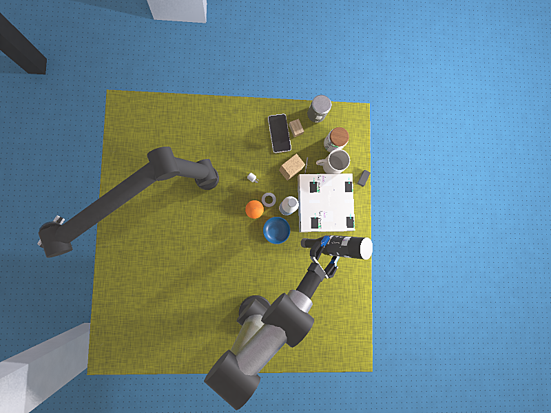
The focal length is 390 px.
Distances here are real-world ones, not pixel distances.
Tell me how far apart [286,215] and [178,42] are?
1.589m

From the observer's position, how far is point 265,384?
89.51 inches

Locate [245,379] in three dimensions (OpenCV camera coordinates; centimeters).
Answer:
(-7.1, 41.0, 92.0)

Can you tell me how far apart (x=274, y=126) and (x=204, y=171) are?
0.376m

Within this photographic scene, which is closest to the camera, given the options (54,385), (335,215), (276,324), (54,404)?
(276,324)

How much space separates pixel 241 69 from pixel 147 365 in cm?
182.2

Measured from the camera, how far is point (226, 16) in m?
2.504

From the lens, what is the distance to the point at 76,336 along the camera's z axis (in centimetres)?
186.4

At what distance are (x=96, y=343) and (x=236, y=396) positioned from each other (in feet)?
2.388

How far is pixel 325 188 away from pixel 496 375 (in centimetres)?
186.8

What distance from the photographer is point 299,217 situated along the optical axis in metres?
1.488

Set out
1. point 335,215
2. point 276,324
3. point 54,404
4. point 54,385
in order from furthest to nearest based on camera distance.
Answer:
point 54,404 → point 54,385 → point 335,215 → point 276,324

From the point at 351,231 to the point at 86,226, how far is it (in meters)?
0.930

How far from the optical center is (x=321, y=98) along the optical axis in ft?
4.748

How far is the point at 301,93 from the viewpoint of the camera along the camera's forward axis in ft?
8.176

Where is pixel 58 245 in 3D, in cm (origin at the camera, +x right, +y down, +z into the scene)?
(-60.2, 10.8, 108.0)

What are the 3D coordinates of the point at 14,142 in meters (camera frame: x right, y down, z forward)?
(-1.544, -0.376, 2.295)

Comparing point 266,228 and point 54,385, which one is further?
point 54,385

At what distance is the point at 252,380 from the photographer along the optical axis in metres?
0.929

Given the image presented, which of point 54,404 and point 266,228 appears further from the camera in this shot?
point 54,404

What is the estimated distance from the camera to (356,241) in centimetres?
105.4

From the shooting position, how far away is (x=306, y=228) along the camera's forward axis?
145.0 cm
